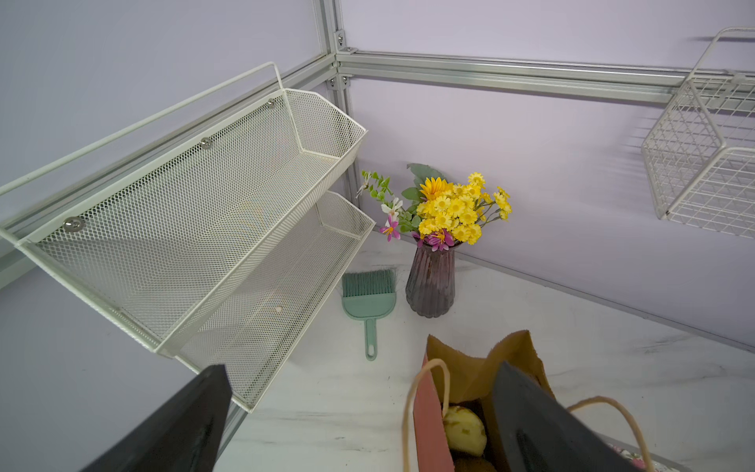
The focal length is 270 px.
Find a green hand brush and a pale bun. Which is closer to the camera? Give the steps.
Green hand brush: at (369, 298), depth ≈ 59.7 cm
Pale bun: at (463, 429), depth ≈ 35.9 cm
Comparison: 35.9 < 59.7
Closer to the camera: pale bun
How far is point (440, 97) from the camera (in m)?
0.48
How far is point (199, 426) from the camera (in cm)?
7.8
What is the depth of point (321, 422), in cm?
45.2
